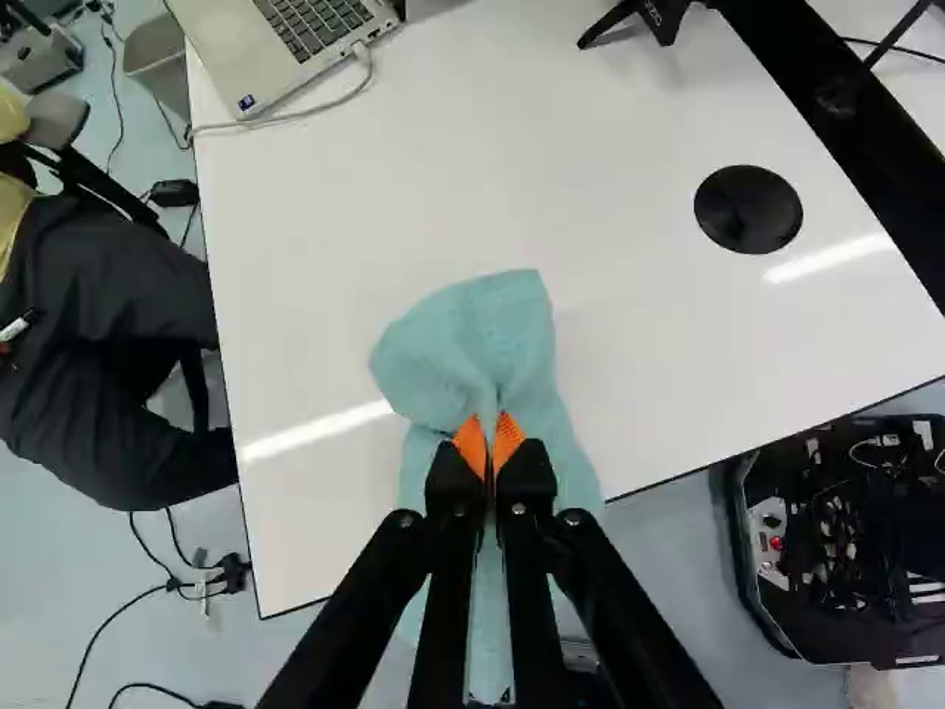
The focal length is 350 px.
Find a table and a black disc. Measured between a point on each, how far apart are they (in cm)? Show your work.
Table: pixel (637, 384), depth ≈ 28.7 cm
Black disc: pixel (750, 210), depth ≈ 30.7 cm
Difference across the image ≈ 18.8 cm
Depth difference = 30.7 - 28.7 = 2.0 cm
Total distance = √(difference across the image² + depth difference²) = √(18.8² + 2.0²) = 18.9 cm
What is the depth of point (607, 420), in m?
0.283
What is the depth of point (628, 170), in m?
0.333
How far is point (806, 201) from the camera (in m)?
0.306
